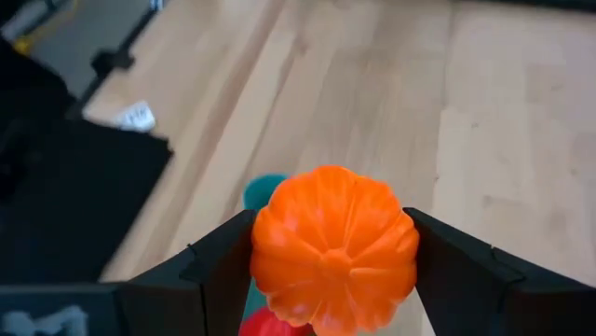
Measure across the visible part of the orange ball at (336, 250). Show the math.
True size ≈ 4.7 cm
Edges: (252, 247), (417, 254)
Size in pixels = √((417 − 252)² + (254 − 247)²) = 165 px
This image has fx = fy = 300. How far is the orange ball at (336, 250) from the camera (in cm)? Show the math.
Distance from the camera = focal length × true size / size in pixels = 300 × 4.7 / 165 = 8.5 cm
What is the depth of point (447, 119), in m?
0.34
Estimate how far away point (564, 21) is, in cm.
39.8
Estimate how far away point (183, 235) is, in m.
0.29
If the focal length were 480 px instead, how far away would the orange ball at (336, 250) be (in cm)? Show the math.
Distance from the camera = focal length × true size / size in pixels = 480 × 4.7 / 165 = 13.7 cm
